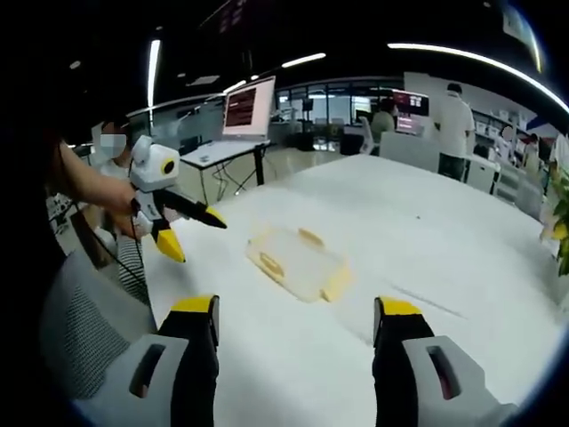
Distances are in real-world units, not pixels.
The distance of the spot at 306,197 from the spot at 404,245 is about 31.2 cm.
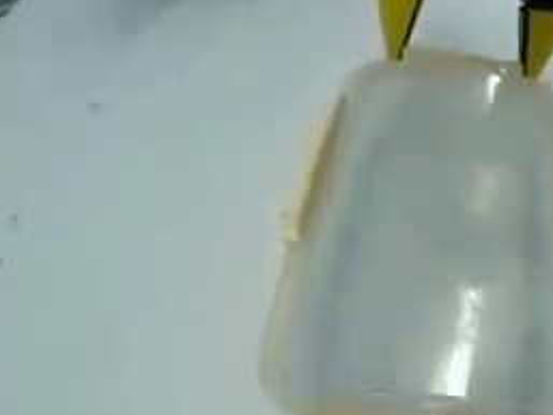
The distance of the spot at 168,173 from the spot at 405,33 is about 18.7 cm.
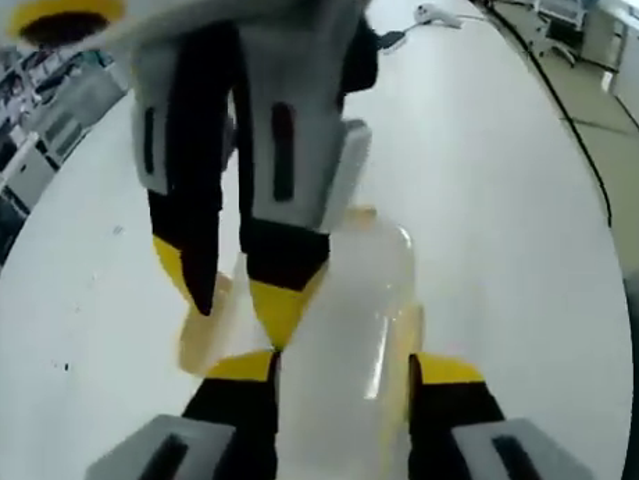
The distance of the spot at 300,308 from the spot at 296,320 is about 0.7 cm.
